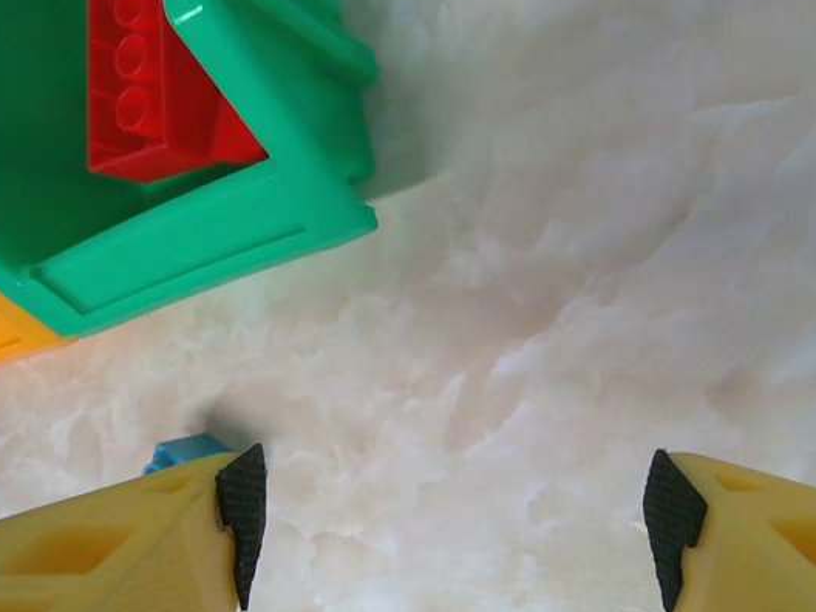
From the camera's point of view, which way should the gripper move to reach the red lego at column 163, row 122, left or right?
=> left
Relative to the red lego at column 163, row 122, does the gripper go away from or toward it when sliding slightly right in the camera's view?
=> away from
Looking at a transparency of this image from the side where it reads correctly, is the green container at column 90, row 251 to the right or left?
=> left
